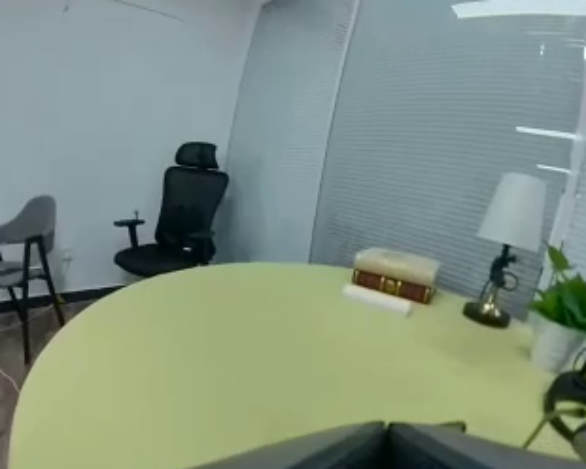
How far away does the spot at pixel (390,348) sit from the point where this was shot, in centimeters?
About 42.7 cm from the camera.
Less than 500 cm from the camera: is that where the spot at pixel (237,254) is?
Yes
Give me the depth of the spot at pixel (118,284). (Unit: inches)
Approximately 87.4 in.
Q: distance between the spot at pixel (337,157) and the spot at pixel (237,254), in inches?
44.7 in or so.
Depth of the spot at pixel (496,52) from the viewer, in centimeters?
Its depth is about 79.2 cm.
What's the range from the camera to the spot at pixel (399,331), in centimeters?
The depth is 49.1 cm.
